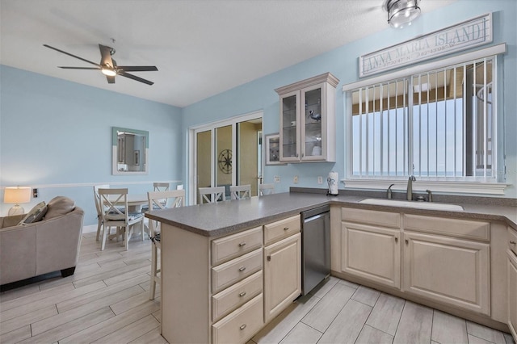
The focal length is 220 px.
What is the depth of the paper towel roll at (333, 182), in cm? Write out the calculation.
Opposite edges: (332, 171), (332, 195)
Actual size ≈ 29.5 cm
Apparent size = 195 - 171 = 24 px
Distance from the camera = focal length · actual size / apparent size = 220 · 29.5 / 24 = 270.4 cm
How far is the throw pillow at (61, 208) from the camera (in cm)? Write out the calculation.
Opposite edges: (44, 216), (75, 207)
Actual size ≈ 37.1 cm
Apparent size = √((75 - 44)² + (216 - 207)²) = 32 px
Distance from the camera = focal length · actual size / apparent size = 220 · 37.1 / 32 = 255.1 cm
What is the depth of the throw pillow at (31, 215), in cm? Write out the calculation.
Opposite edges: (43, 201), (19, 225)
Actual size ≈ 37.4 cm
Apparent size = √((43 - 19)² + (225 - 201)²) = 34 px
Distance from the camera = focal length · actual size / apparent size = 220 · 37.4 / 34 = 242.0 cm
